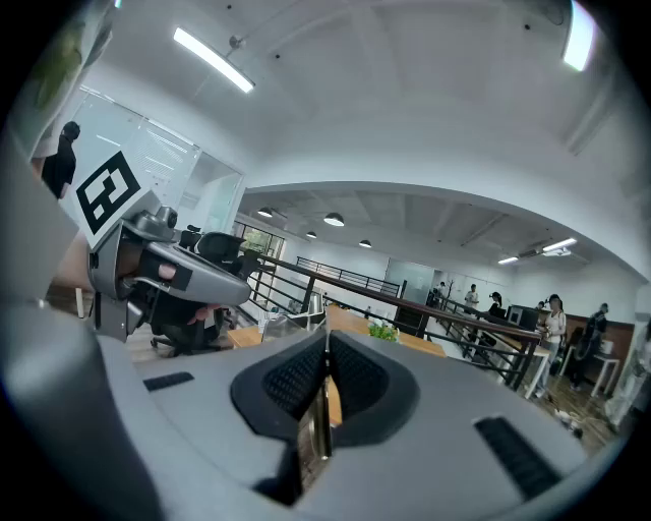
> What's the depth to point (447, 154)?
Measured from the camera, point (447, 154) is 1.20 meters away.
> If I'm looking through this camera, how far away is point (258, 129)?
In this image, the depth of point (258, 129) is roughly 2.46 meters.
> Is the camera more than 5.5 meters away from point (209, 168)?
No
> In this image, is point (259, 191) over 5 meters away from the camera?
No
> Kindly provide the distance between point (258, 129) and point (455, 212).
The distance separating point (258, 129) and point (455, 212) is roughly 5.26 meters.
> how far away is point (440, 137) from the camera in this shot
Point (440, 137) has a depth from the camera of 1.24 meters.
